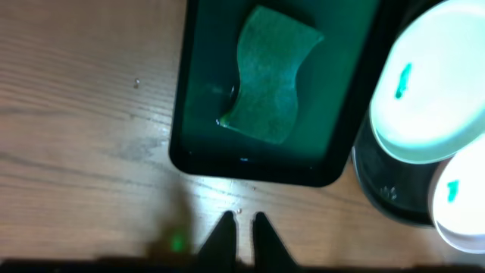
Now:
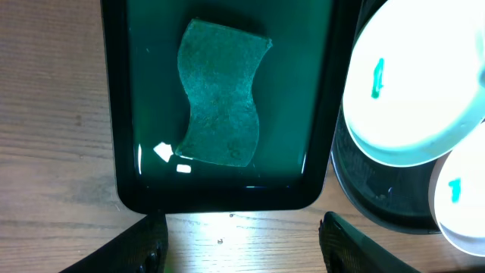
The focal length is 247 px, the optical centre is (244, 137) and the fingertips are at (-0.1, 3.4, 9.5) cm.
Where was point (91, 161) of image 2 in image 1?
[140, 122]
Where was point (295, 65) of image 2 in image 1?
[335, 60]
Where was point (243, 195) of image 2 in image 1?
[271, 170]
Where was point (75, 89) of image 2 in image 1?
[138, 54]
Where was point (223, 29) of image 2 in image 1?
[284, 18]
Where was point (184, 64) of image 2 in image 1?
[244, 45]
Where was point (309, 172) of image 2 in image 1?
[331, 157]
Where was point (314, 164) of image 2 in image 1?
[338, 150]
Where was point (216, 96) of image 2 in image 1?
[266, 77]
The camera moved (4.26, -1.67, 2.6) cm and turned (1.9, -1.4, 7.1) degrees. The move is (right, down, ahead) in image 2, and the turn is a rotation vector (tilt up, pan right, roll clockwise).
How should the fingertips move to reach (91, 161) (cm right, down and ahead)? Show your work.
In image 1: (140, 122)
Lens distortion: small
Without the rotation = (140, 122) rotated by (-1.9, 1.4, -7.1) degrees = (147, 143)
Parallax in x = 147 - 91 = 56 px
Pixels from centre = 147 - 244 = -97 px
Depth = (focal length × move right - pixels from centre × move ahead) / parallax = (247 × 4.26 - (-97) × 2.6) / 56 = (1052.22 - (-252.2)) / 56 = 1304.42 / 56 = 23.3 cm
Right of the camera = (x - centre x) × depth / focal length = (91 - 244) × 23.3 / 247 = -14.4 cm
Down from the camera = (y - centre y) × depth / focal length = (161 - 137) × 23.3 / 247 = 2.3 cm
Offset = (right, down, depth) - fingertips = (-14.4, 2.3, 23.3) - (-0.1, 3.4, 9.5) = (-14.3, -1.1, 13.8) cm
Between the fingers? no
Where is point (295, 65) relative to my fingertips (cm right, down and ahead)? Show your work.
In image 1: (335, 60)
Lens distortion: small
Without the rotation = (335, 60) rotated by (-1.9, 1.4, -7.1) degrees = (331, 57)
Parallax in x = 331 - 295 = 36 px
Pixels from centre = 331 - 244 = 87 px
Depth = (focal length × move right - pixels from centre × move ahead) / parallax = (247 × 4.26 - 87 × 2.6) / 36 = (1052.22 - 226.2) / 36 = 826.02 / 36 = 22.9 cm
Right of the camera = (x - centre x) × depth / focal length = (295 - 244) × 22.9 / 247 = 4.7 cm
Down from the camera = (y - centre y) × depth / focal length = (65 - 137) × 22.9 / 247 = -6.7 cm
Offset = (right, down, depth) - fingertips = (4.7, -6.7, 22.9) - (-0.1, 3.4, 9.5) = (4.8, -10.1, 13.4) cm
Between the fingers? no
